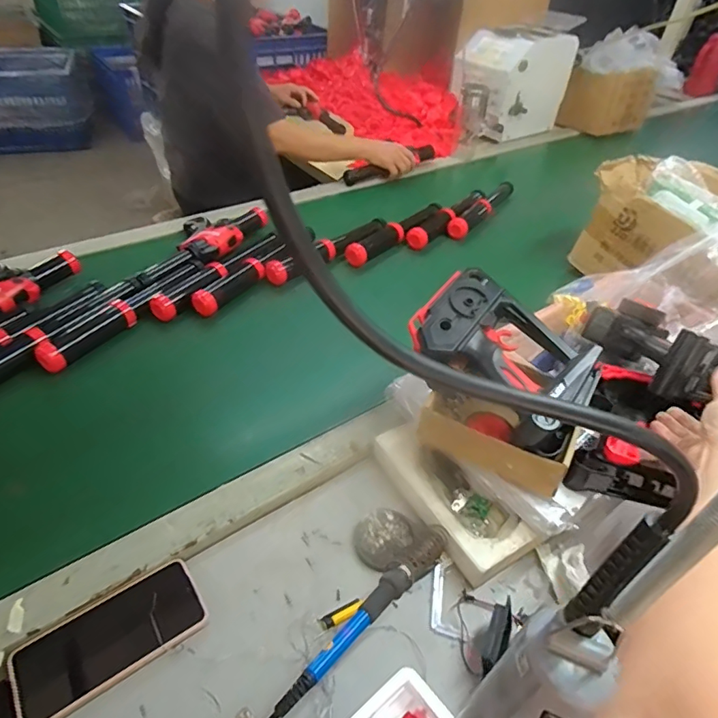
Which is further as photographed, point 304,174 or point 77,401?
point 304,174

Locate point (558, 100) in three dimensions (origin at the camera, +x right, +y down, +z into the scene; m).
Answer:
(0.648, -0.841, 1.596)

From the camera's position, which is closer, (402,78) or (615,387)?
(615,387)

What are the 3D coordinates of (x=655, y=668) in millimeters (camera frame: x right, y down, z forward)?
(164, 172, 272)

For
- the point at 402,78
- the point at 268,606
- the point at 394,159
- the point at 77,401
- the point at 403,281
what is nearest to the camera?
the point at 268,606

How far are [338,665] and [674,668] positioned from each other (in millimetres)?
308

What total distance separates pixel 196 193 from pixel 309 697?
1368 mm

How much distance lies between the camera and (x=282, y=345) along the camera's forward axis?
869 mm

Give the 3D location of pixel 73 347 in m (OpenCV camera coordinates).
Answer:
(-0.411, -0.017, 0.708)

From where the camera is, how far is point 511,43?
4.596 ft

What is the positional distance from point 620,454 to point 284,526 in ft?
1.238

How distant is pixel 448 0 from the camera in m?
1.416

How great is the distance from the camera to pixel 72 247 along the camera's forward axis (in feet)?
3.135

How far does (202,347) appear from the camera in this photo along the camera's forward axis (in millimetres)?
794

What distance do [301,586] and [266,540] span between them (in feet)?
0.216

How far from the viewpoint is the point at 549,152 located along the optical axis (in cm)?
163.6

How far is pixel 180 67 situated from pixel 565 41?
1123 millimetres

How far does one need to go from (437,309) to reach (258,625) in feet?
1.226

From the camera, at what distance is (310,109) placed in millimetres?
1519

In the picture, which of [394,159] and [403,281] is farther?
[394,159]

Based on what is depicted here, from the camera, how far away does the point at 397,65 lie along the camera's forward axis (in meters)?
1.580

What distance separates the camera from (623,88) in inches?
59.91

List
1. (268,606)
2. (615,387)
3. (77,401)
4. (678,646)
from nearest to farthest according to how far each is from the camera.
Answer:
(678,646) < (268,606) < (615,387) < (77,401)
